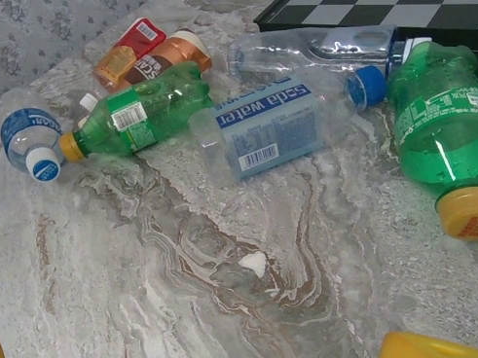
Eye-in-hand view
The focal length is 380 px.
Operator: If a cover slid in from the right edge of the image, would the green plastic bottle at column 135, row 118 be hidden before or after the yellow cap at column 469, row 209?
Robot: after
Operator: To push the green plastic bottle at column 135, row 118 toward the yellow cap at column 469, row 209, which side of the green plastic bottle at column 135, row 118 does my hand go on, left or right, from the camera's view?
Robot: left
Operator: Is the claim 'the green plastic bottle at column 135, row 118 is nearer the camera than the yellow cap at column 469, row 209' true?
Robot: no
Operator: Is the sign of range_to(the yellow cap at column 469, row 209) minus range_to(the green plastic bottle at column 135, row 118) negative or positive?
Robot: negative
